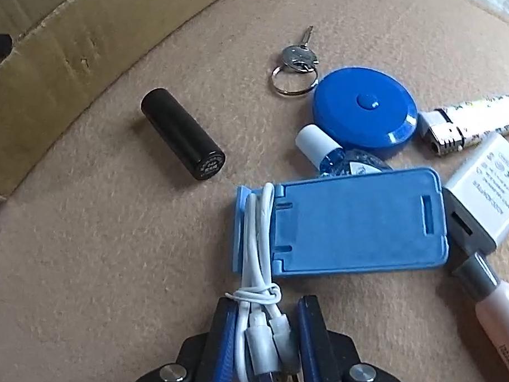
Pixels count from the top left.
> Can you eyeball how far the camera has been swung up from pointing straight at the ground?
27°
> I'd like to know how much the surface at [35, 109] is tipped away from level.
82°
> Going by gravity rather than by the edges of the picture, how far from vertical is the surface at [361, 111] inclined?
88°
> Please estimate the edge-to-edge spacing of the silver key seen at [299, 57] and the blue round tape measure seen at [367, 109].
1.9cm
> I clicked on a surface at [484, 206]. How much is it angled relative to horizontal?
2°
